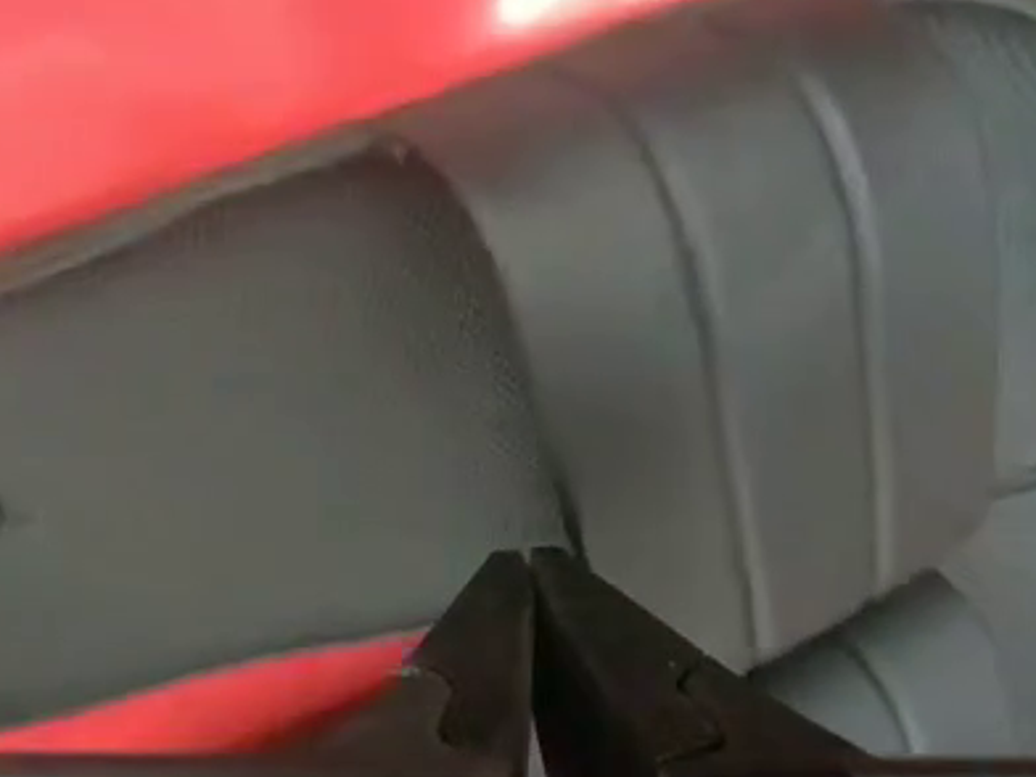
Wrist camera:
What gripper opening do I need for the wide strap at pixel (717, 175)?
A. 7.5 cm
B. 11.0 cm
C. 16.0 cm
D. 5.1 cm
A. 7.5 cm
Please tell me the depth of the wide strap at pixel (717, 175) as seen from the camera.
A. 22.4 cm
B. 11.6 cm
B. 11.6 cm
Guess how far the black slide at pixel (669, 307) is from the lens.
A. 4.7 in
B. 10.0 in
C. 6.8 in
A. 4.7 in
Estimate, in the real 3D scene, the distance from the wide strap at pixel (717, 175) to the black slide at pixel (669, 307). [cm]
1.9 cm
